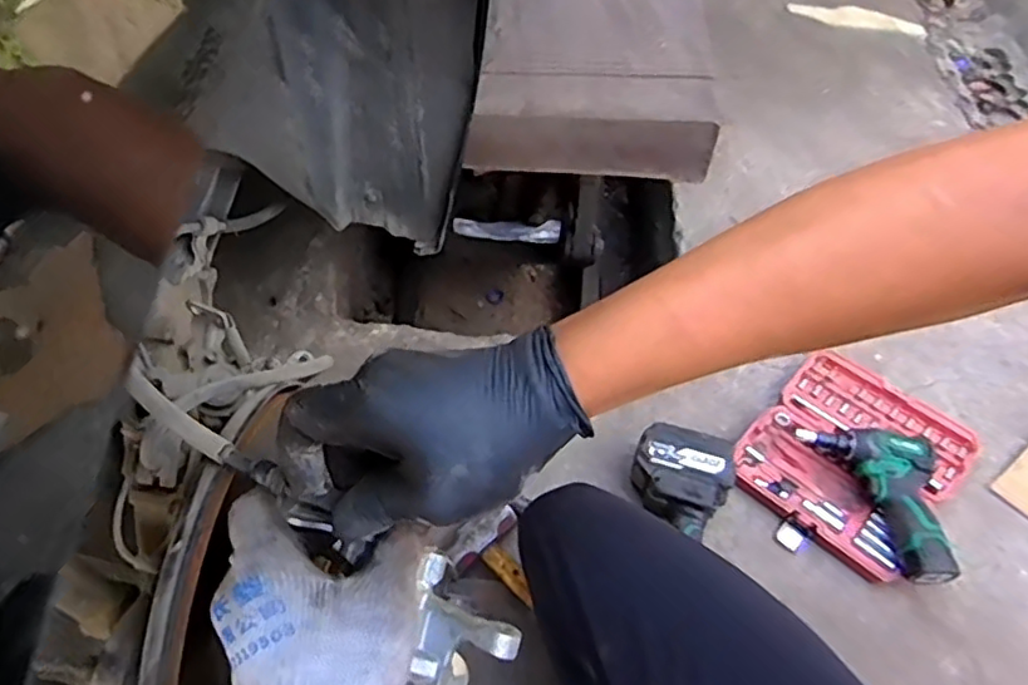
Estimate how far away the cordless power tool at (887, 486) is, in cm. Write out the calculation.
Opposite edges: (841, 431), (956, 578)
True size across the line of sight: about 25.3 cm
Apparent size = sqrt((956 - 841)^2 + (578 - 431)^2) = 187 px
Focal length: about 710 px
Distance = focal length * true size / apparent size = 710 * 25.3 / 187 = 96.1 cm
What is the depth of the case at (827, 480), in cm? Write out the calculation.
Opposite edges: (783, 385), (951, 496)
True size across the line of sight: about 29.2 cm
Apparent size = sqrt((951 - 783)^2 + (496 - 385)^2) = 201 px
Distance = focal length * true size / apparent size = 710 * 29.2 / 201 = 103.1 cm
